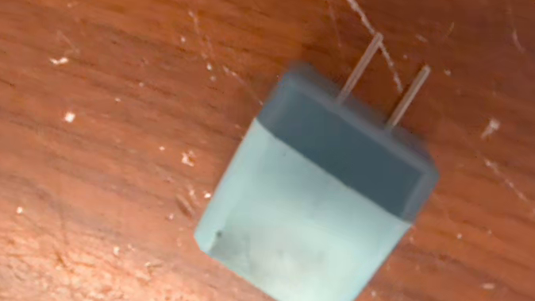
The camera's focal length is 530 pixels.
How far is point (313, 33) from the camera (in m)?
0.138
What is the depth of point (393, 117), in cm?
13.9
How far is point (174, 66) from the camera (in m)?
0.142
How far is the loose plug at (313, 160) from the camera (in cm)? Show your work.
Real size ≈ 4.1 cm
Edge pixels: (252, 121), (413, 224)
Size in pixels = √((413 - 252)² + (224 - 121)²) = 191 px
Depth = focal length · real size / size in pixels = 530 · 4.1 / 191 = 11.4 cm
